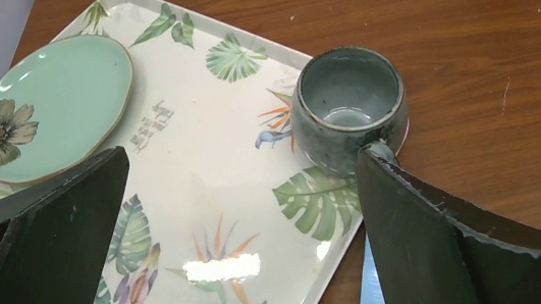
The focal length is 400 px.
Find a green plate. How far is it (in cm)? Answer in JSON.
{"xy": [44, 117], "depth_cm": 45.3}
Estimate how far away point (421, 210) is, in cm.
9.1
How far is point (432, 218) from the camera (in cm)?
8.5
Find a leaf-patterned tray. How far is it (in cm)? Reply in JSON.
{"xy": [233, 234], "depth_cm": 34.4}
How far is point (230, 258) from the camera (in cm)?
33.3
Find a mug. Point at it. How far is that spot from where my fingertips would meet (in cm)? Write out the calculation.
Where the fingertips would meet: pixel (240, 160), depth ≈ 14.8 cm
Mug: pixel (349, 104), depth ≈ 37.6 cm
Ahead = object depth - fingertip depth = 37.6 - 14.8 = 22.8 cm
Right of the fingertips ≈ 9.1 cm
Down from the fingertips ≈ -1.5 cm
Distance = √(ahead² + right² + down²) = √(22.8² + 9.1² + (-1.5)²) = 24.6 cm
